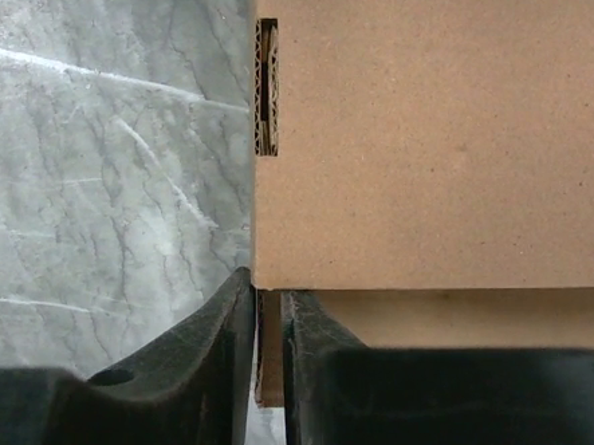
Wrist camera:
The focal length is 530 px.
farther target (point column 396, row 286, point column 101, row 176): Point column 101, row 176.
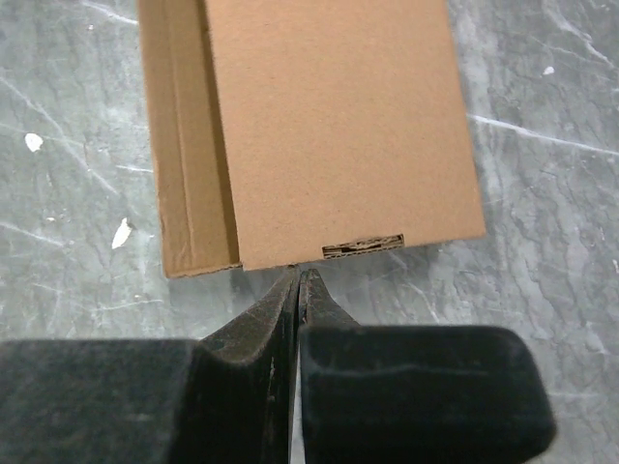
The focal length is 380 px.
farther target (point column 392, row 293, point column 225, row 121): Point column 392, row 293.
